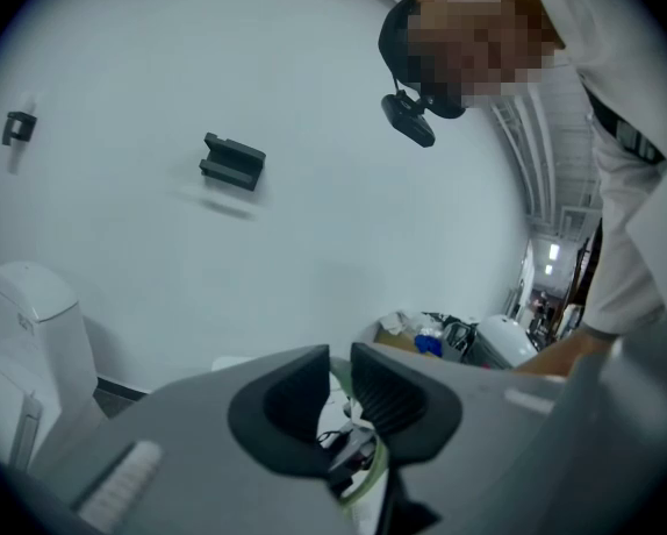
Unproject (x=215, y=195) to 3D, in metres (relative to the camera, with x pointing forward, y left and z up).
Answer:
(0.452, 0.362, 0.216)

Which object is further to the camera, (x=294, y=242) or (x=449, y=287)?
(x=449, y=287)

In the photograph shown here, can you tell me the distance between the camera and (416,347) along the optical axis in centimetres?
67.1

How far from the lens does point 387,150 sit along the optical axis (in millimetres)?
637

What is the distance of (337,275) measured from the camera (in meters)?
0.694

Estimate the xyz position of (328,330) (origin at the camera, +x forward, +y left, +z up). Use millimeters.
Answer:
(751, 23, -282)

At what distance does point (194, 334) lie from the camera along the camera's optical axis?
520 millimetres

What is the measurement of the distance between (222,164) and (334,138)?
0.389m

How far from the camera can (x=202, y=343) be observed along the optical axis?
1.772 ft

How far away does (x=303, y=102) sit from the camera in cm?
46.2

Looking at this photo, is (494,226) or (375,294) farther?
(494,226)

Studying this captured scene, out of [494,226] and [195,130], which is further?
[494,226]

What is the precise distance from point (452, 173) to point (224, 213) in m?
1.186

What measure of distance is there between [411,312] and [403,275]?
0.247 m

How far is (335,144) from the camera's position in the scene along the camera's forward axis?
55.0 cm

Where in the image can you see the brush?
[126,484]

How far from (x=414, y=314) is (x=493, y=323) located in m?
0.403

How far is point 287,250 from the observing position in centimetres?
59.0
